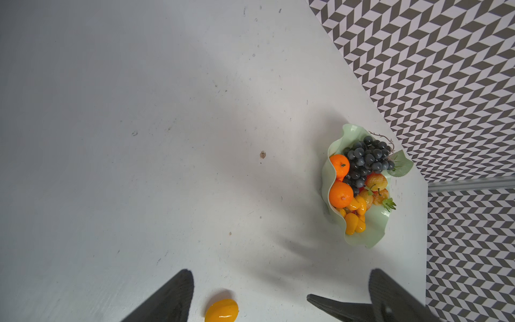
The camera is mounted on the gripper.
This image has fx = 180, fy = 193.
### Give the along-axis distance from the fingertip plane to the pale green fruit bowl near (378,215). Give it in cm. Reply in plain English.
For the fingertips to be even with the pale green fruit bowl near (378,215), the arm must advance 24.9 centimeters.

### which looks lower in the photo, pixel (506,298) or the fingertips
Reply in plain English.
In the photo, pixel (506,298) appears lower than the fingertips.

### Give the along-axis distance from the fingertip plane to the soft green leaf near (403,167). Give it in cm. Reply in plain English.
For the fingertips to be even with the soft green leaf near (403,167), the arm must advance 26.9 centimeters.

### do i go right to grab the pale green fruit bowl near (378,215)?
Yes

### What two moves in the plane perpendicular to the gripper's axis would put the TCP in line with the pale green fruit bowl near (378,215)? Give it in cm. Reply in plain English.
Aligning the claw with the pale green fruit bowl near (378,215) in the gripper's own frame takes 23.4 centimeters to the right and 17.1 centimeters down.

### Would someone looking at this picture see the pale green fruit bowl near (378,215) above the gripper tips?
Yes.

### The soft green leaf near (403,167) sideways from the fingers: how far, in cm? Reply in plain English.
To line the gripper up with the soft green leaf near (403,167), it needs to move 26.8 centimeters to the right.

